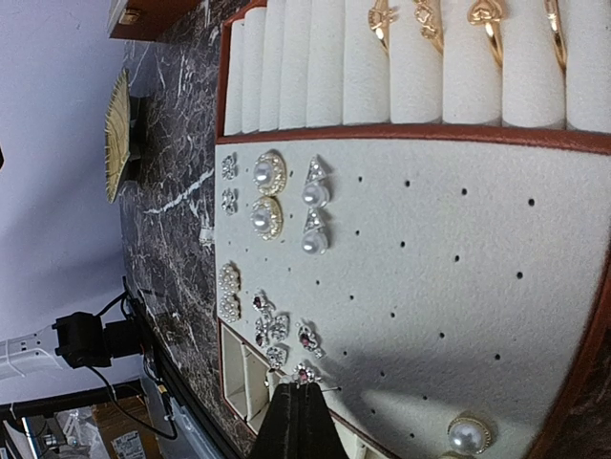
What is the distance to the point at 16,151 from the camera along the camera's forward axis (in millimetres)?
491

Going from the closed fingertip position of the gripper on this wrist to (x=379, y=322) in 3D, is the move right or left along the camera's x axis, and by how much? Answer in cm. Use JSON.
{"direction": "right", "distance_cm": 2.1}

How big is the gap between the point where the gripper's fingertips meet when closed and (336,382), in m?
0.01

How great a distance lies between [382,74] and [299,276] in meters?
0.07

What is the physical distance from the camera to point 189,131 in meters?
0.24

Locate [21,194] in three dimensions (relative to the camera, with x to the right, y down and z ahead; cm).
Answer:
(-57.1, -7.4, 51.1)

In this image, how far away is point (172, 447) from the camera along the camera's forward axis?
52.4 cm

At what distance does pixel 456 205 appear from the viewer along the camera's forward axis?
0.06m

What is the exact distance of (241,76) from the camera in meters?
0.13

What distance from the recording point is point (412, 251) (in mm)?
72

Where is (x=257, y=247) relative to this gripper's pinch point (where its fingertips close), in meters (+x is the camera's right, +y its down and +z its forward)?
(-0.016, -0.045, 0.033)

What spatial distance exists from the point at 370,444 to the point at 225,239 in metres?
0.10

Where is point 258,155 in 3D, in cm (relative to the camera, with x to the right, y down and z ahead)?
(-1.4, -2.8, 11.9)

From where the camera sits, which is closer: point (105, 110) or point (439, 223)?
point (439, 223)

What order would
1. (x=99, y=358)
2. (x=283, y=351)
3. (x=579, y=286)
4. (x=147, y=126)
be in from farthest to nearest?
(x=99, y=358) > (x=147, y=126) > (x=283, y=351) > (x=579, y=286)

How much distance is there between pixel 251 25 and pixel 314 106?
2.30 inches

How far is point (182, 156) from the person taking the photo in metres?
0.26

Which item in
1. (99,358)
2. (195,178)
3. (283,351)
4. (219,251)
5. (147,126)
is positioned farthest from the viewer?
(99,358)

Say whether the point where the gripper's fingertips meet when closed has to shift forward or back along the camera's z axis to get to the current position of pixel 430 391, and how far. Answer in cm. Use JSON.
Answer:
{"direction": "back", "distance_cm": 2.4}

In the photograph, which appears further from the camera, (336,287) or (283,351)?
(283,351)

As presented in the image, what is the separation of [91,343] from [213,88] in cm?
43.8

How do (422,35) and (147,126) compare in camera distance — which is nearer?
(422,35)

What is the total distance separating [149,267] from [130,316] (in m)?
0.23

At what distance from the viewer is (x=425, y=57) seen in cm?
6.4

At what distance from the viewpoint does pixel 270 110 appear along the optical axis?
114 millimetres

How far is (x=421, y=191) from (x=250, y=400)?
0.451 ft

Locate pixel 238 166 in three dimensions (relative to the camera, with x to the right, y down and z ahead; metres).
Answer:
(-0.024, -0.026, 0.131)
